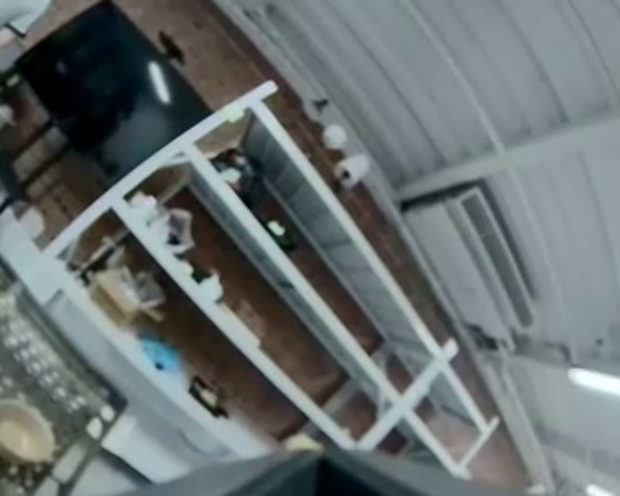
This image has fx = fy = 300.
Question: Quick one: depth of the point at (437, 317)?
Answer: 248.0 cm

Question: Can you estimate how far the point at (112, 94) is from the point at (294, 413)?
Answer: 230.5 cm

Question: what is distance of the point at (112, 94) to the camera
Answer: 137.2 cm

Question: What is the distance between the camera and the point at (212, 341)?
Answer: 185.1 cm

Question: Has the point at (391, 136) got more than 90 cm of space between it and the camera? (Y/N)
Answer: Y

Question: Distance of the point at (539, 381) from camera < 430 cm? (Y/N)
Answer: Y

